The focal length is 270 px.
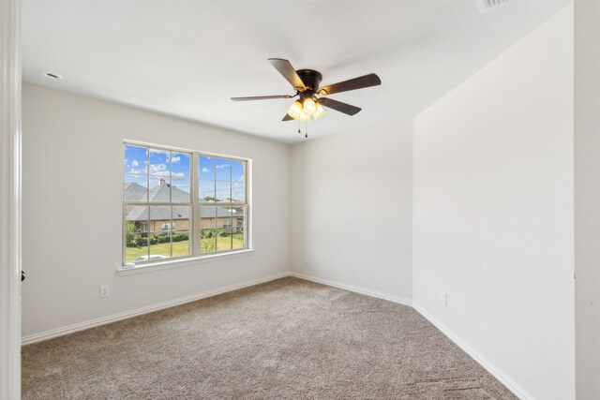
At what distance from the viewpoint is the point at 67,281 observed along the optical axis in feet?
9.02

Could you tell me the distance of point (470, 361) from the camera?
2.27 metres

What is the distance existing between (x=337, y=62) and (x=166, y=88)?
1.68 meters

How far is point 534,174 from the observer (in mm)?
1767

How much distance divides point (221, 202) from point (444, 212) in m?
3.07

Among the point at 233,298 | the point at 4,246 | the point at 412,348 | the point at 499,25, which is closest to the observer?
the point at 4,246

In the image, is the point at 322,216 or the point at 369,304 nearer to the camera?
the point at 369,304

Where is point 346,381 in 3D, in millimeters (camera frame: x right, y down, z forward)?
(345, 1353, 2033)

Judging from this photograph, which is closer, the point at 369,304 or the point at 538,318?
the point at 538,318

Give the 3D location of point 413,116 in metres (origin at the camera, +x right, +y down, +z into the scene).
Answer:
(1.45, -1.06, 3.48)

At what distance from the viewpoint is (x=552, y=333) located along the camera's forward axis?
5.38 feet

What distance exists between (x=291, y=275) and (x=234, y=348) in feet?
8.27

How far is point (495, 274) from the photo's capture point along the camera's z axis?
210cm

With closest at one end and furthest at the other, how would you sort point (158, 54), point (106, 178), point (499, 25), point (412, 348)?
point (499, 25) → point (158, 54) → point (412, 348) → point (106, 178)

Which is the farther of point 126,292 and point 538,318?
point 126,292

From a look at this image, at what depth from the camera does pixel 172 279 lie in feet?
11.6

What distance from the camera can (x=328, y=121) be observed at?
368 centimetres

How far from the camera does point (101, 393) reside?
1.91 metres

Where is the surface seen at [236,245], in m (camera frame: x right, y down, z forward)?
(-1.03, 0.75, 4.45)

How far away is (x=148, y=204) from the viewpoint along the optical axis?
3434 mm

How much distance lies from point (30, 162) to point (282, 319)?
9.63 feet

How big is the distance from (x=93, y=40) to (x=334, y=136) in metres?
3.23

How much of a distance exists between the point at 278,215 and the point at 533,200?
12.1ft
